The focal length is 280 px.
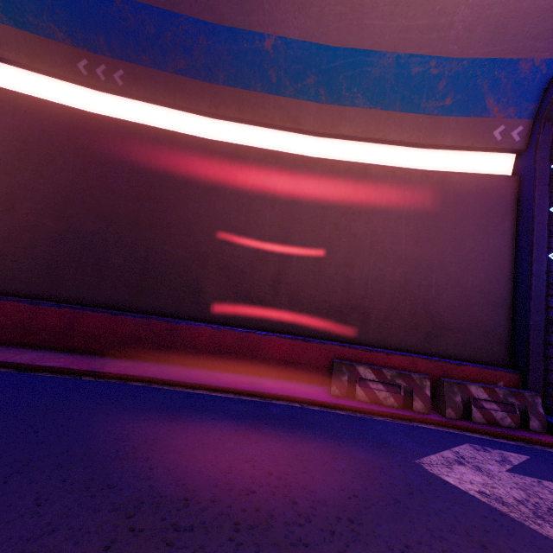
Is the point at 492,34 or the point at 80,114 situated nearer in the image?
the point at 492,34

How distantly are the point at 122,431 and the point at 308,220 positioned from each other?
774 cm

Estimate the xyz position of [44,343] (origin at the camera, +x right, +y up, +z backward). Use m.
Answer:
(-6.59, -1.90, -7.85)

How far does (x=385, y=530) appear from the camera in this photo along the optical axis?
118 inches

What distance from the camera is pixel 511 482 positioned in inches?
174

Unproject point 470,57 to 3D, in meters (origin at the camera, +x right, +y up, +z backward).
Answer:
(5.80, 6.55, -8.27)

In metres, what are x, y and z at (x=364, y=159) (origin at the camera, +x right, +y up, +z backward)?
(3.23, 4.32, -10.20)

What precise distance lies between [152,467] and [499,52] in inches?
507

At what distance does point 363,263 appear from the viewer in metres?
9.39

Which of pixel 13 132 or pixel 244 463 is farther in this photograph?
pixel 13 132

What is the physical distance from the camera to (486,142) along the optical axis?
30.1ft

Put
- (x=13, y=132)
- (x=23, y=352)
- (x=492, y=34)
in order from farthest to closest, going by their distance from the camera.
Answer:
(x=13, y=132) > (x=492, y=34) > (x=23, y=352)

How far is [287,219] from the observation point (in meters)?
9.61

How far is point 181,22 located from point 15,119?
19.7 ft

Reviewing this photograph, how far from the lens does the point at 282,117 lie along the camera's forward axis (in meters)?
9.56

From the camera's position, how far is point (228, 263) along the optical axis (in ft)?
30.6

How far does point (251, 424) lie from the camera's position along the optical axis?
203 inches

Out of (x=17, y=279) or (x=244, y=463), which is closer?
(x=244, y=463)

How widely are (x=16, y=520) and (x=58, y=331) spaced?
678 centimetres

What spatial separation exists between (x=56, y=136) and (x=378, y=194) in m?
10.8

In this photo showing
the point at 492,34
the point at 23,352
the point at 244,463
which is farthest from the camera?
the point at 492,34

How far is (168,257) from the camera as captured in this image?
9164mm

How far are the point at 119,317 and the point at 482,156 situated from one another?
1317 centimetres
